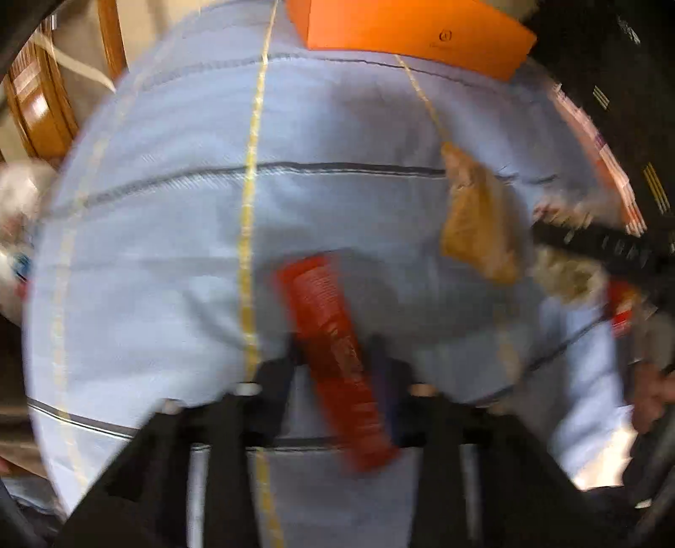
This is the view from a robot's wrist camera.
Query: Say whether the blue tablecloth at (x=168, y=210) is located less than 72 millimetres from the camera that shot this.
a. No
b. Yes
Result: a. No
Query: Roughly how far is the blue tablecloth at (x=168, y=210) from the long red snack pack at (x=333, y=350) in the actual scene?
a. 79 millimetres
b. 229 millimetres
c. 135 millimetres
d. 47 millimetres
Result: c. 135 millimetres
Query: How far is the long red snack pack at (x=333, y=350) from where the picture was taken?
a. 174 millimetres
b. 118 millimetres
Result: b. 118 millimetres
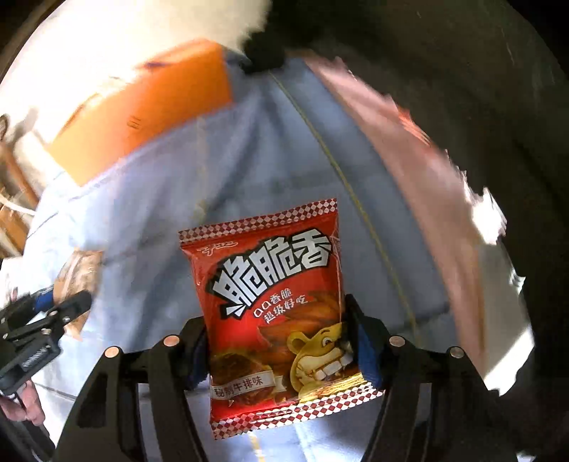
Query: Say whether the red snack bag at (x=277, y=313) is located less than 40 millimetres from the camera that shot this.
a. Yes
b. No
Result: b. No
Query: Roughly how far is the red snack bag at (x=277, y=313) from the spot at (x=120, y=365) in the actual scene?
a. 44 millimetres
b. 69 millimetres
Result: b. 69 millimetres
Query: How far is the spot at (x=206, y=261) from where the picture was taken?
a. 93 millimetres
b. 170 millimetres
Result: a. 93 millimetres
